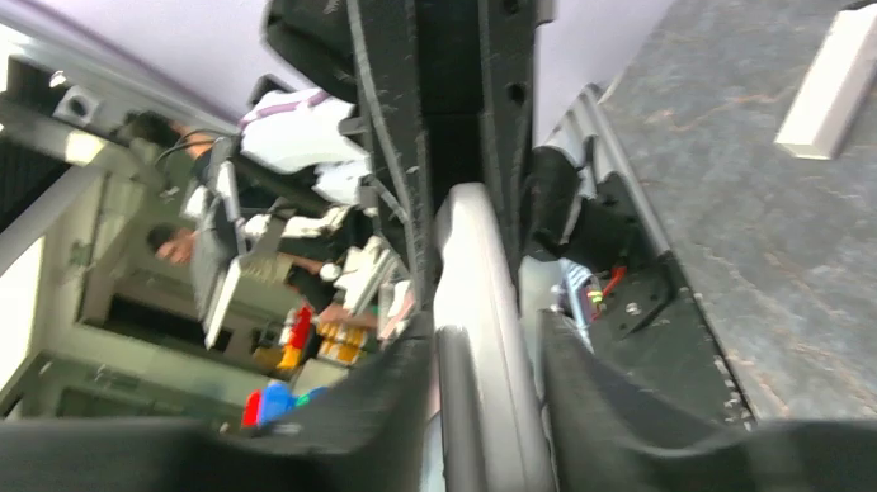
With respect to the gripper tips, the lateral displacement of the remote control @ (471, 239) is 0.5 cm left.
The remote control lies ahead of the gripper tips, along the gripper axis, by 2.7 cm.
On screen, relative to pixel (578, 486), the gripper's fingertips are higher.
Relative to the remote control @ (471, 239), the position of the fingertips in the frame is lower.
